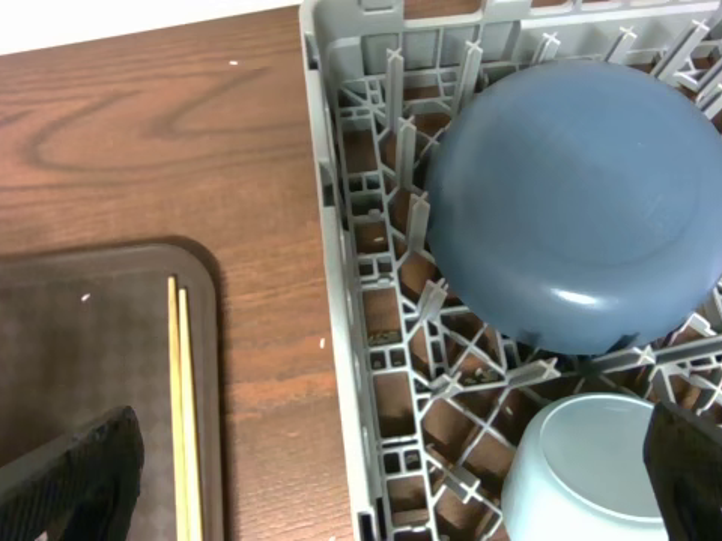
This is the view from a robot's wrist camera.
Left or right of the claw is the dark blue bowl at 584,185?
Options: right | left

right

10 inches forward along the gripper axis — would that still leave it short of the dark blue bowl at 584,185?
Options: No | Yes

No

